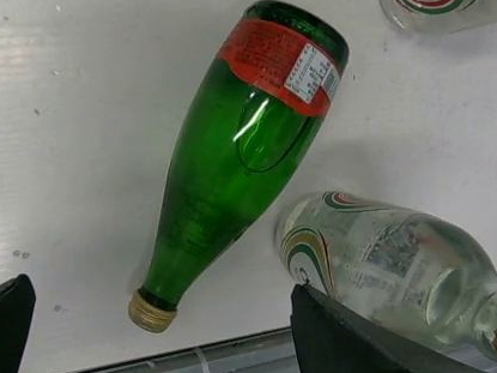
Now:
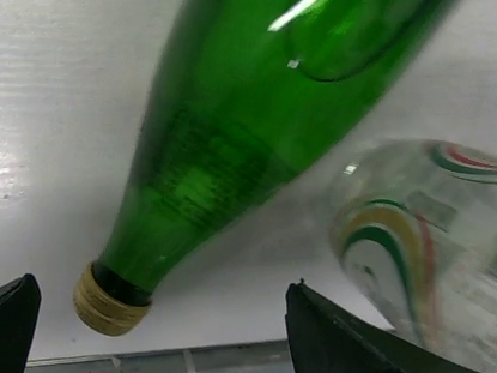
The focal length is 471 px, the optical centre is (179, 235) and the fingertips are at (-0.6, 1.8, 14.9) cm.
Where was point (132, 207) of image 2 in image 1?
[160, 250]
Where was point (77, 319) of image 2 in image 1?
[131, 326]
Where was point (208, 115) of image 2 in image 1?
[195, 191]
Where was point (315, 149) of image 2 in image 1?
[262, 205]
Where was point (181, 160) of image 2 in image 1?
[181, 217]
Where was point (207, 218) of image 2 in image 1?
[204, 252]
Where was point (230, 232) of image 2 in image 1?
[219, 259]
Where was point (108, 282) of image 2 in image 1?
[149, 299]
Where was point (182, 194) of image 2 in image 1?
[185, 239]
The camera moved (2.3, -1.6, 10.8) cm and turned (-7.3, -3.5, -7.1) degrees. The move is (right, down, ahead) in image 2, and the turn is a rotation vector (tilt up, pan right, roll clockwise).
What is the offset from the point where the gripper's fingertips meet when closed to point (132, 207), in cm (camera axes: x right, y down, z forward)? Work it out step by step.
Match in image 1: (160, 250)
Lens distortion: small
Corrected for the turn = (160, 250) rotated by (7.3, 3.5, 7.1) degrees = (191, 189)
Shift in x = 191 − 132 = 59 px
Pixels from centre = 191 − 179 = 12 px
Depth = (focal length × move right − pixels from centre × move ahead) ÷ shift = (471 × 2.3 − 12 × 10.8) ÷ 59 = (1083.3 − 129.6) ÷ 59 = 953.7 ÷ 59 = 16.2 cm
Right of the camera = (x − centre x) × depth ÷ focal length = (132 − 179) × 16.2 ÷ 471 = -1.6 cm
Down from the camera = (y − centre y) × depth ÷ focal length = (207 − 235) × 16.2 ÷ 471 = -1.0 cm
From the fingertips = (right, down, depth) − fingertips = (-1.6, -1.0, 16.2) − (-0.6, 1.8, 14.9) = (-1.0, -2.8, 1.3) cm
Would the fingertips close on that exact spot? no
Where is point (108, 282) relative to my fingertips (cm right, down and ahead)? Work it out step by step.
Match in image 1: (149, 299)
Lens distortion: small
Corrected for the turn = (149, 299) rotated by (7.3, 3.5, 7.1) degrees = (174, 236)
Shift in x = 174 − 108 = 66 px
Pixels from centre = 174 − 179 = -5 px
Depth = (focal length × move right − pixels from centre × move ahead) ÷ shift = (471 × 2.3 − (-5) × 10.8) ÷ 66 = (1083.3 − (-54)) ÷ 66 = 1137.3 ÷ 66 = 17.2 cm
Right of the camera = (x − centre x) × depth ÷ focal length = (108 − 179) × 17.2 ÷ 471 = -2.6 cm
Down from the camera = (y − centre y) × depth ÷ focal length = (282 − 235) × 17.2 ÷ 471 = 1.7 cm
From the fingertips = (right, down, depth) − fingertips = (-2.6, 1.7, 17.2) − (-0.6, 1.8, 14.9) = (-2.0, -0.1, 2.3) cm
Would the fingertips close on that exact spot? maybe
